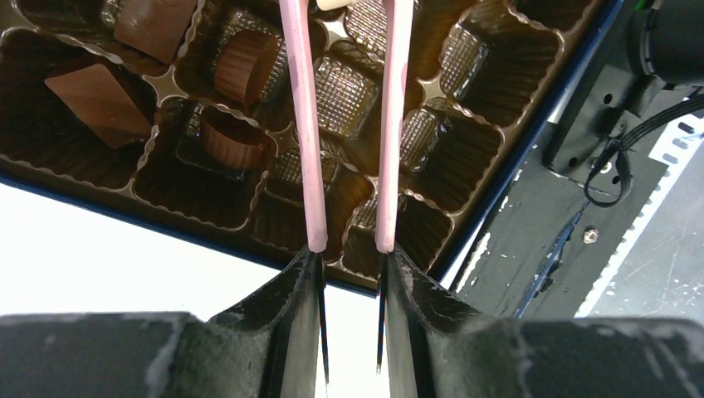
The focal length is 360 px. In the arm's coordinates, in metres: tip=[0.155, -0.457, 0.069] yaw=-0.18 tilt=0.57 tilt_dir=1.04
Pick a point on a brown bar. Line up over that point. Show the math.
Brown bar: at (86, 82)
Going straight down, the gripper lands at: (347, 233)
Error right in the image ≈ -0.092 m
Error up in the image ≈ 0.066 m
Image right, in the arm's axes = (cos(yaw), sin(yaw)) = (cos(-0.18), sin(-0.18)) = (0.984, -0.179)
Image up, in the arm's axes = (-sin(yaw), cos(yaw)) = (0.179, 0.984)
Move = error right · image right + error up · image up = -0.092 · (0.984, -0.179) + 0.066 · (0.179, 0.984) = (-0.079, 0.081) m
New position = tip + move = (0.155, -0.457) + (-0.079, 0.081) = (0.076, -0.376) m
Length of the move = √((-0.079)² + 0.081²) = 0.113 m
Lined up already (within 0.02 m)? 0.113 ≥ 0.02, so no
